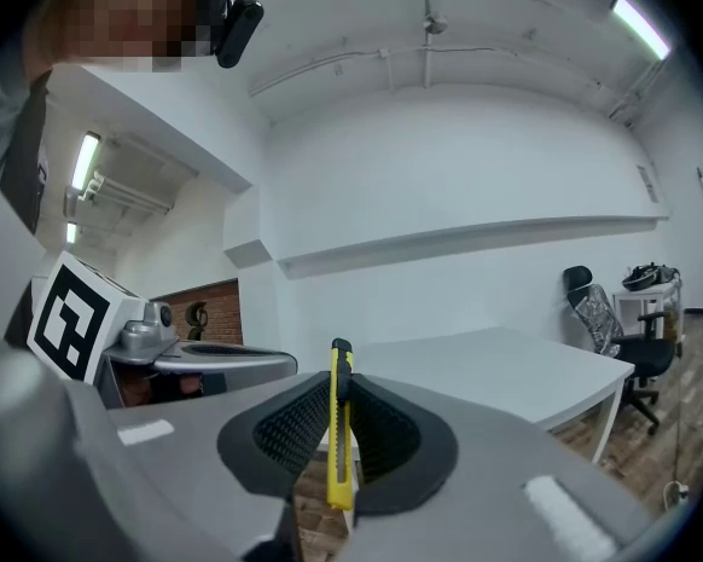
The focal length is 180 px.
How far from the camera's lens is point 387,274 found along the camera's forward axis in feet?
4.334

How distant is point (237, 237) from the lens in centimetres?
126.9

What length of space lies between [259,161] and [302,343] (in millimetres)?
1664

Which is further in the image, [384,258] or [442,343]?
[384,258]

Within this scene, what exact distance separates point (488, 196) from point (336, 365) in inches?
59.34

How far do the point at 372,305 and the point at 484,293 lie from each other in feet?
2.732

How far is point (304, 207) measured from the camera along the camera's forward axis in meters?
1.357

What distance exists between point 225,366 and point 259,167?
1.808 metres

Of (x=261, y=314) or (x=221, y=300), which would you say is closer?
(x=261, y=314)

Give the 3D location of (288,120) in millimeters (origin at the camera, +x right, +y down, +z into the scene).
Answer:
(-665, -1716, 1506)

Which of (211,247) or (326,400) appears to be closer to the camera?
(326,400)

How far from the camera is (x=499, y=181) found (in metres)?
1.035

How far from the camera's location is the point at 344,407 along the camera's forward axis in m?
0.099

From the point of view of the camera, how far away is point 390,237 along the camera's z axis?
1191 millimetres

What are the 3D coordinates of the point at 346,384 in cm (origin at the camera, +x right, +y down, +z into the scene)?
(-0.3, 6.5, 10.5)

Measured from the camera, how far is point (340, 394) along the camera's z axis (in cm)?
10.2

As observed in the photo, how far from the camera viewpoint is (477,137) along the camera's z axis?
1.082m
